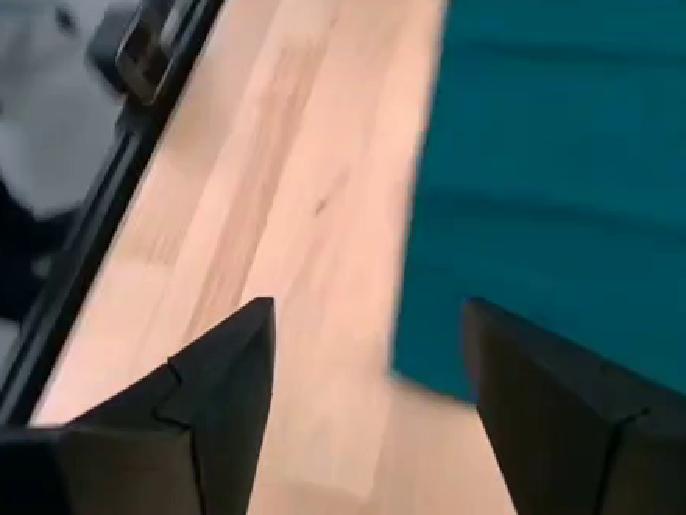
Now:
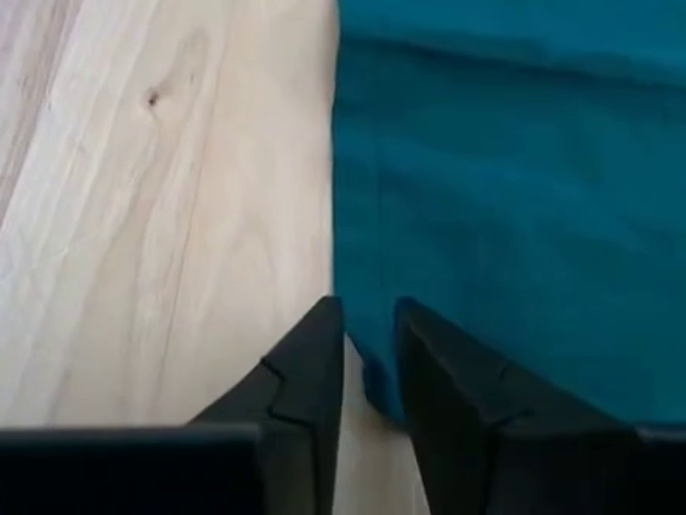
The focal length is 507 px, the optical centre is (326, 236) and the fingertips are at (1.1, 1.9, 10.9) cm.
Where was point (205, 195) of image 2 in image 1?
[339, 271]
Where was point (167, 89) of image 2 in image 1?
[325, 205]
